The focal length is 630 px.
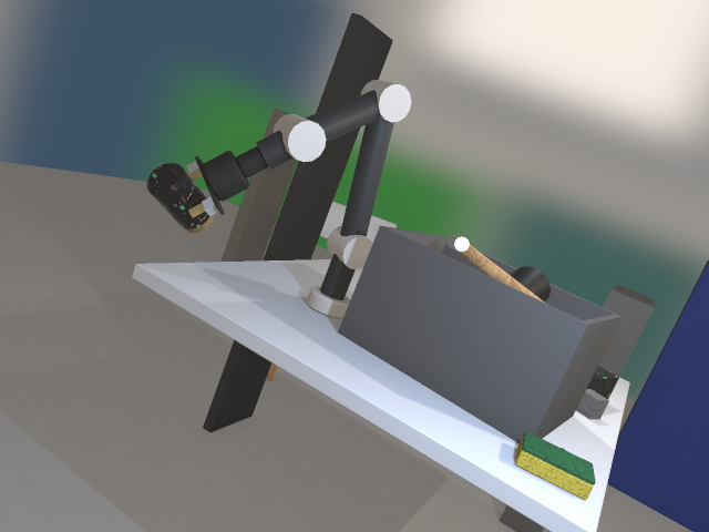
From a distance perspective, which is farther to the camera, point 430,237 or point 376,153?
point 430,237

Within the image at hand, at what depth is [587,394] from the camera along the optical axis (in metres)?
1.27

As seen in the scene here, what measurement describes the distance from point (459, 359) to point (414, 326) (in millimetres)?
99

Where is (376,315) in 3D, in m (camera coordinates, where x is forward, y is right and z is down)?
(1.144, 0.040, 0.090)

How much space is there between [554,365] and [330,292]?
1.566 ft

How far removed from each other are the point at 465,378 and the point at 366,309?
0.23m

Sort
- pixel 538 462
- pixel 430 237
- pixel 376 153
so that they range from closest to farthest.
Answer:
pixel 538 462 < pixel 376 153 < pixel 430 237

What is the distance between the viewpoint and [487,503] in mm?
2592

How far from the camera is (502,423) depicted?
3.321ft

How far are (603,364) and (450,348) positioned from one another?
146.9 cm

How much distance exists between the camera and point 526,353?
3.262 ft

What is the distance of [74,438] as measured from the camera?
6.529 feet

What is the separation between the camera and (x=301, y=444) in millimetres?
2482

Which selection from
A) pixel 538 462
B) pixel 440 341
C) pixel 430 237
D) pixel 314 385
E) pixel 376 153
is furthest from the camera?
pixel 430 237

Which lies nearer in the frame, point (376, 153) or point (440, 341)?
point (440, 341)

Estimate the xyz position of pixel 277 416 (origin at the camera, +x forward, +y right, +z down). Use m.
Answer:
(2.634, -0.324, 0.632)

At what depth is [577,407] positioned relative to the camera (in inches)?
50.53

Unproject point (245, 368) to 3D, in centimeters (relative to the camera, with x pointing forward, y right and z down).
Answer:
(232.9, -40.7, 38.2)

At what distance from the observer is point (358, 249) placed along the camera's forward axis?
1.24 m

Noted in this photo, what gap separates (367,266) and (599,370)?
2.019 ft

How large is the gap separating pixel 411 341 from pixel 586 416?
438 mm

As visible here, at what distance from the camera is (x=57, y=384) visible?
7.368ft

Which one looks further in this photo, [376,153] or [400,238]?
[376,153]
